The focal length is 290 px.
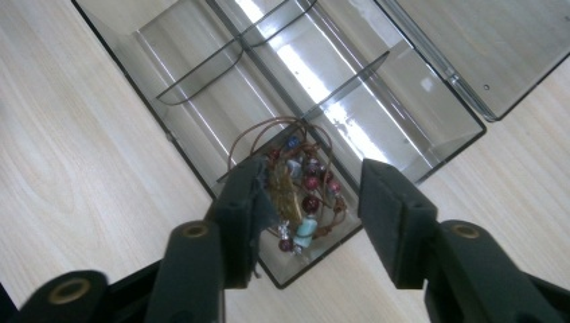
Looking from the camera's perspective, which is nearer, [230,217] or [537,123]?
[230,217]

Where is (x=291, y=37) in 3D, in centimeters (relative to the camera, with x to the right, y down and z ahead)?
(0.4, -8.0, 18.8)

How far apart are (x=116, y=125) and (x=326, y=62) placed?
0.468ft

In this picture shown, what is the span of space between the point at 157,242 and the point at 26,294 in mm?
91

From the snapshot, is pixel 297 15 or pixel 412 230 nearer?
pixel 412 230

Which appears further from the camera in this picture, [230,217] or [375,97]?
[375,97]

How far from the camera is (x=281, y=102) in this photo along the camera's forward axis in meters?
0.186

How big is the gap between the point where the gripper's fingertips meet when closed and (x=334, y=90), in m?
0.075

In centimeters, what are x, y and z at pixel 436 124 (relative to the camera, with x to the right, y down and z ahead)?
(9.4, -2.3, 18.0)

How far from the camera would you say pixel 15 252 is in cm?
18.8

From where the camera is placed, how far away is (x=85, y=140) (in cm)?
19.2

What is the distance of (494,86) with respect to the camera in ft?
0.593

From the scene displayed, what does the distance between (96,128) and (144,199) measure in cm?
5.8

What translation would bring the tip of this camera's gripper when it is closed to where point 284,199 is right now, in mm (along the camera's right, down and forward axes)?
(-9, 13, 39)

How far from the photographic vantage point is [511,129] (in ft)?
0.589

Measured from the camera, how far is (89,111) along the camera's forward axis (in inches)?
7.60

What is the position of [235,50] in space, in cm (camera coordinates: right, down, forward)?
(-3.0, -7.0, 18.3)

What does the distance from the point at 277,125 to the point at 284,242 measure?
7.2cm

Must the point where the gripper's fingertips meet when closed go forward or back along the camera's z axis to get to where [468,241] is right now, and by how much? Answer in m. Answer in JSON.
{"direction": "back", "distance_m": 0.050}

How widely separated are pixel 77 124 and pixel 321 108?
6.35 inches

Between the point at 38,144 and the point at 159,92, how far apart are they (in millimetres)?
89

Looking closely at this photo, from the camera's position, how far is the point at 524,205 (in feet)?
0.576

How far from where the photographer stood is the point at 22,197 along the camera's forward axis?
7.51 inches

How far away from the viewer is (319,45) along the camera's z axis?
18.7cm

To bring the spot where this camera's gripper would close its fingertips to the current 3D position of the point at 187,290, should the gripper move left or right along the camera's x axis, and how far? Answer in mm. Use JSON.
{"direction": "left", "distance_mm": 26}
